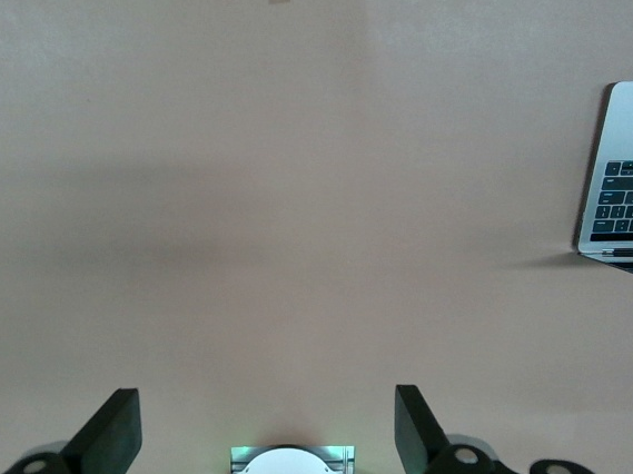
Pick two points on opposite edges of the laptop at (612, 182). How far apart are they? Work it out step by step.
Real size: about 22.8 cm
Edge pixels: (612, 85), (612, 265)
Apparent size = 265 - 85 = 180 px
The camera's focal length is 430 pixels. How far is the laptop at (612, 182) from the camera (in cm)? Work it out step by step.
Depth = focal length * real size / apparent size = 430 * 22.8 / 180 = 54.5 cm
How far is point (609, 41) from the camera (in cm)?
47.8
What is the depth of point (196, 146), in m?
0.515
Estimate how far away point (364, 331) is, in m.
0.597
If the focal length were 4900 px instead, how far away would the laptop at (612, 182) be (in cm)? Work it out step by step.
Depth = focal length * real size / apparent size = 4900 * 22.8 / 180 = 620.7 cm
